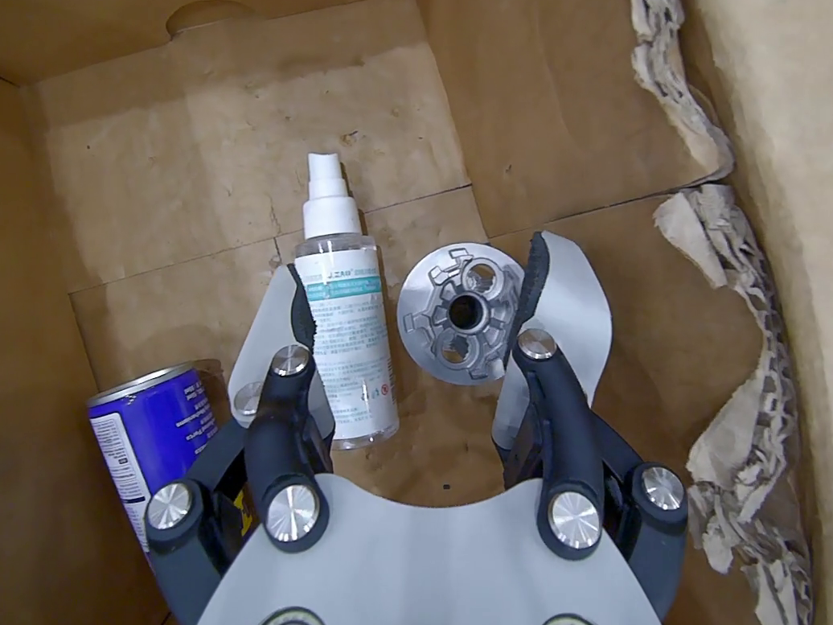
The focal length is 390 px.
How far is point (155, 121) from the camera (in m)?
0.197
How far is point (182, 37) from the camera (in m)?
0.196
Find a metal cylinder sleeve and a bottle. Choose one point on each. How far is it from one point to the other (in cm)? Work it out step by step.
Metal cylinder sleeve: pixel (457, 301), depth ≈ 15.4 cm
Bottle: pixel (335, 263), depth ≈ 17.0 cm
Difference in the image plane ≈ 5.4 cm
Depth difference = 17.0 - 15.4 = 1.6 cm
Total distance = √(difference in the image plane² + depth difference²) = √(5.4² + 1.6²) = 5.6 cm
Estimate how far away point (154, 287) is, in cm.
19.8
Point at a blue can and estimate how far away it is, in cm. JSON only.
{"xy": [153, 422], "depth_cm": 15.9}
